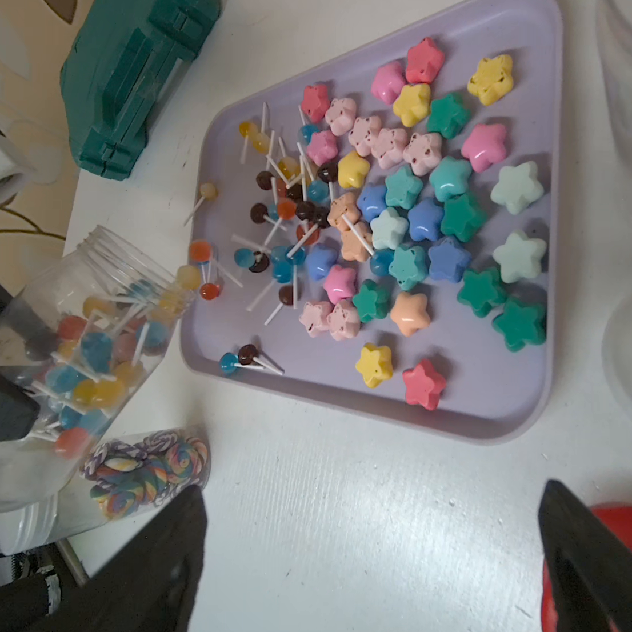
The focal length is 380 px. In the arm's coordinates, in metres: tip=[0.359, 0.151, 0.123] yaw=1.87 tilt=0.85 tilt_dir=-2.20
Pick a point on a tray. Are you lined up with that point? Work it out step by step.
Tray: at (487, 393)
Going straight down, the gripper lands at: (492, 442)
Error right in the picture ~ -0.003 m
Error up in the picture ~ 0.021 m
Picture right, in the arm's axes = (cos(yaw), sin(yaw)) = (cos(1.87), sin(1.87)) = (-0.295, 0.956)
Picture up, in the arm's axes = (-sin(yaw), cos(yaw)) = (-0.956, -0.295)
Move = error right * picture right + error up * picture up = -0.003 * (-0.295, 0.956) + 0.021 * (-0.956, -0.295) = (-0.019, -0.009) m
Goal = tip + move = (0.359, 0.151) + (-0.019, -0.009) = (0.340, 0.142) m
Distance to move = sqrt((-0.019)**2 + (-0.009)**2) = 0.021 m
Lined up (within 0.02 m)? 0.021 >= 0.02, so no
